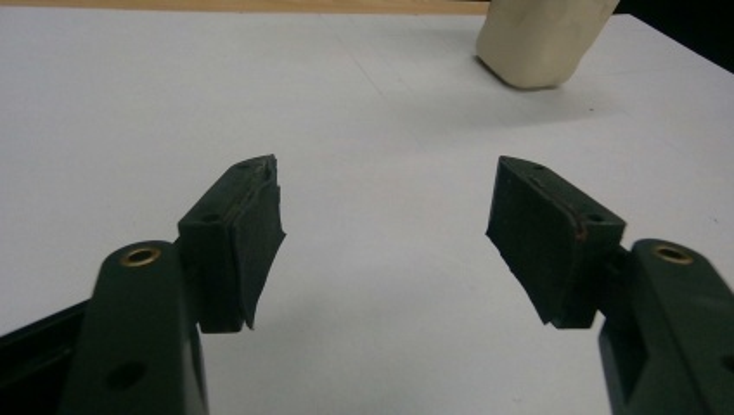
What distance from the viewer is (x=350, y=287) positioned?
0.183m

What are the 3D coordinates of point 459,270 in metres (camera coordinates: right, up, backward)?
(0.050, -0.034, -0.202)

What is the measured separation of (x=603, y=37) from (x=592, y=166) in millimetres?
330

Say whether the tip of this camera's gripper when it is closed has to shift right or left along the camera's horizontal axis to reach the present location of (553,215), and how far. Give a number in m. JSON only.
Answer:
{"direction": "right", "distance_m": 0.037}

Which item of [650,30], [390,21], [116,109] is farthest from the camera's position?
[650,30]

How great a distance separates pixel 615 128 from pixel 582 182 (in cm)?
10.8

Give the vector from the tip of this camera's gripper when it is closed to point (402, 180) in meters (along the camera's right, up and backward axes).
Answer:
(0.018, 0.013, -0.134)

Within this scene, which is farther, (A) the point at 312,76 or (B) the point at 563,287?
(A) the point at 312,76

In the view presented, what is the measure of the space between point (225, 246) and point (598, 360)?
0.188 meters

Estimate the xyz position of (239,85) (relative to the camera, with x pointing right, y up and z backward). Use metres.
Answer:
(-0.095, 0.092, -0.280)

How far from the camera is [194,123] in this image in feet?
0.795

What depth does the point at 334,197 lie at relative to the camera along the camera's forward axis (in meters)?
0.221

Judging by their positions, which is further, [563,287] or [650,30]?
[650,30]

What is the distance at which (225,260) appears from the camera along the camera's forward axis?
7.6cm

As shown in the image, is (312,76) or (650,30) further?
(650,30)

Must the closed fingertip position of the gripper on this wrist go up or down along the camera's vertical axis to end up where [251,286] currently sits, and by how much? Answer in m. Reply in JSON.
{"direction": "down", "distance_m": 0.023}

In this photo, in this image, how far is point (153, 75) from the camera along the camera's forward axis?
0.881 ft

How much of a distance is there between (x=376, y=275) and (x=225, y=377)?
0.267 feet

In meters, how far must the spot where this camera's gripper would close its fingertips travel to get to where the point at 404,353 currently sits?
0.091

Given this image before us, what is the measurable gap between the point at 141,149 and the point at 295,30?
20.4 cm

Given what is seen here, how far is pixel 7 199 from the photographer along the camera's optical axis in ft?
0.591

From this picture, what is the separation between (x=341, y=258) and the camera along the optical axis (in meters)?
0.194

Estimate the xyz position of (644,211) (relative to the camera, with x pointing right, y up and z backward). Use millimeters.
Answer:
(199, -3, -268)

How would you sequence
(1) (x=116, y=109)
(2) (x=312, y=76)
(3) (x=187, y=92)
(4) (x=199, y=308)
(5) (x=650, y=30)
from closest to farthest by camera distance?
(4) (x=199, y=308) < (1) (x=116, y=109) < (3) (x=187, y=92) < (2) (x=312, y=76) < (5) (x=650, y=30)

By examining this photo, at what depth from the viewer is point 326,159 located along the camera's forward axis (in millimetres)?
242

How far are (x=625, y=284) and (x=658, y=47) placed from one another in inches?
24.52

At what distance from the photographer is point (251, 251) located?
0.087m
